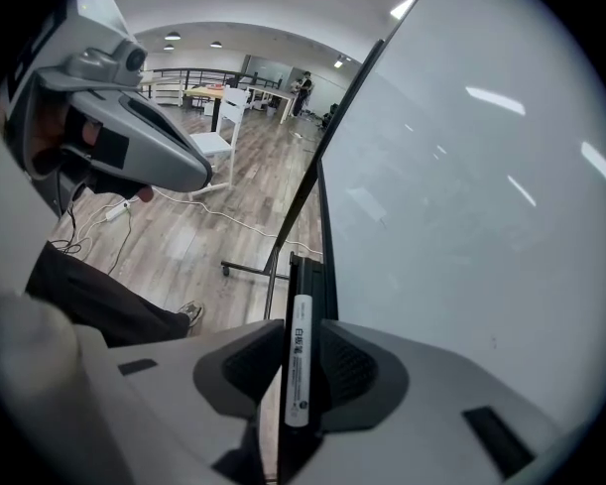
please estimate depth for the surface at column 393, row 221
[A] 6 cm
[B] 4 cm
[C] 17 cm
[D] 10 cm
D
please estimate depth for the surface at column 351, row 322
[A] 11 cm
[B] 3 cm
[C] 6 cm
A
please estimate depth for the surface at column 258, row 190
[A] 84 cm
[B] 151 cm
B
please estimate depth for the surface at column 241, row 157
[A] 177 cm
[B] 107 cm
A
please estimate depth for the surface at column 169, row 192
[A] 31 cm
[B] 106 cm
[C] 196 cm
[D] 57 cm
B
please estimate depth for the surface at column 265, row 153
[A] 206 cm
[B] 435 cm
A
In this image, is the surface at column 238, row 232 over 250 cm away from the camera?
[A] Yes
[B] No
B
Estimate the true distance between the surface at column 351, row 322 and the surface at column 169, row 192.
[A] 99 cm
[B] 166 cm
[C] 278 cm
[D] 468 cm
B
